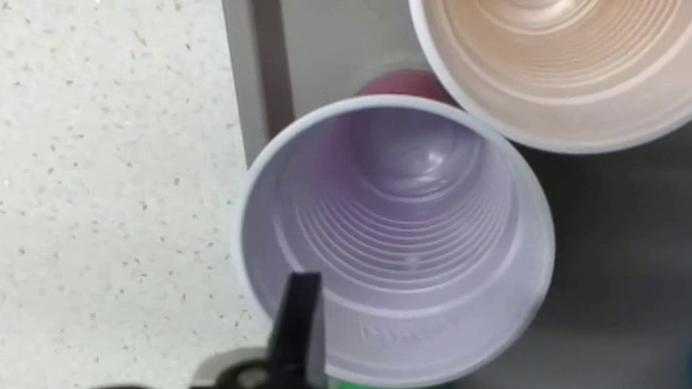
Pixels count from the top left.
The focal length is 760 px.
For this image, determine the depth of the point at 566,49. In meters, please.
0.276
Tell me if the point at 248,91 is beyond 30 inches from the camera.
no
